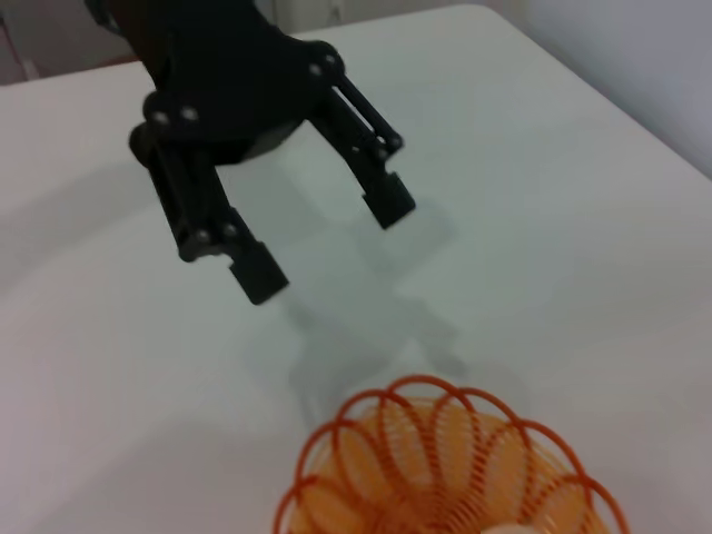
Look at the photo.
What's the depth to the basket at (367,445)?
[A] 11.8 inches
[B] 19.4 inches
A
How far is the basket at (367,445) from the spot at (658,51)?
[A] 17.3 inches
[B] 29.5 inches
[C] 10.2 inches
A
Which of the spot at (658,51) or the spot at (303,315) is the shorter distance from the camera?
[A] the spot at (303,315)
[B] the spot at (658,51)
A
